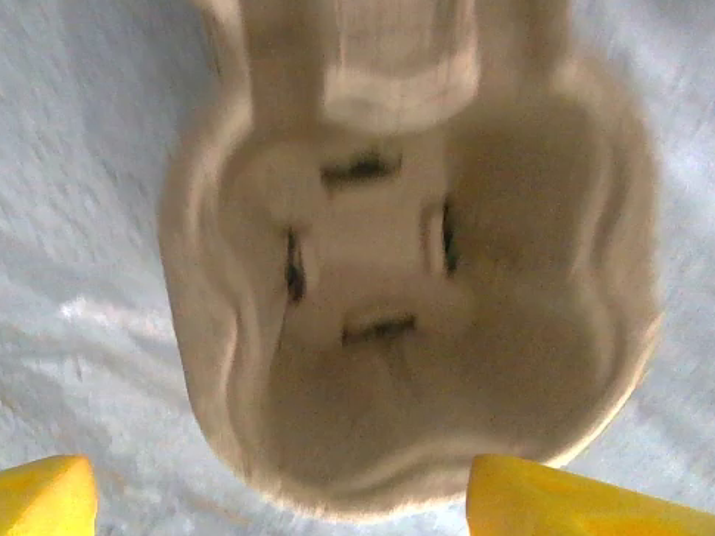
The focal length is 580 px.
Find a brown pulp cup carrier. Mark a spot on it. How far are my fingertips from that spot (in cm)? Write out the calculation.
Where the fingertips would meet: at (280, 489), depth ≈ 9.3 cm
Brown pulp cup carrier: at (407, 215), depth ≈ 16.3 cm
Ahead = object depth - fingertip depth = 16.3 - 9.3 = 7.0 cm
Right of the fingertips ≈ 3.7 cm
Down from the fingertips ≈ -5.1 cm
Straight-line distance = √(ahead² + right² + down²) = √(7.0² + 3.7² + (-5.1)²) = 9.4 cm
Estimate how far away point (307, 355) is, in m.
0.157
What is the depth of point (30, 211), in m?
0.173
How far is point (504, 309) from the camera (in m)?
0.152
